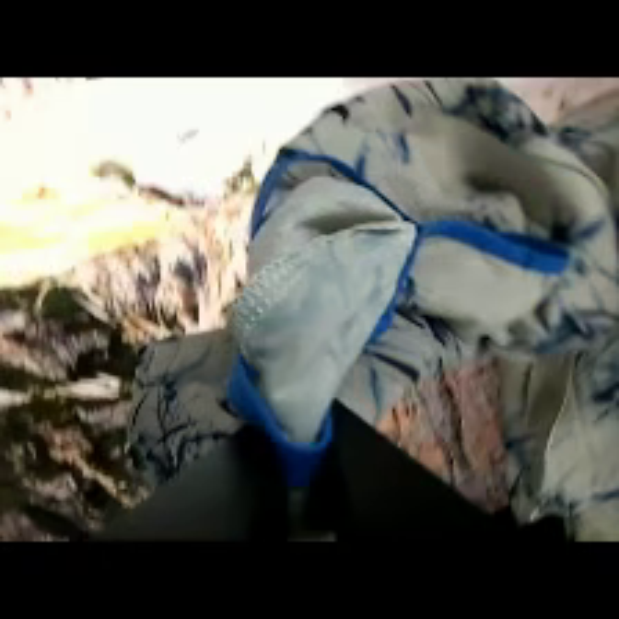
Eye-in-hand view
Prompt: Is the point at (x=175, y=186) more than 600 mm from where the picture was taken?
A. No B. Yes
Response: A

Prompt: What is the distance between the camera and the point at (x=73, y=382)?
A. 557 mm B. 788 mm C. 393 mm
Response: C

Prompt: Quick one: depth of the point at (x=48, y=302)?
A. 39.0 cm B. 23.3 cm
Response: A

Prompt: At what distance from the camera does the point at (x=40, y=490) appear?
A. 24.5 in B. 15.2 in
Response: B

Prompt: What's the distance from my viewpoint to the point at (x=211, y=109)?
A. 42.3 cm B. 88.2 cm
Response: A

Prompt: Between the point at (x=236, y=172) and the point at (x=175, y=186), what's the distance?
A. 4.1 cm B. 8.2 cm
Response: A

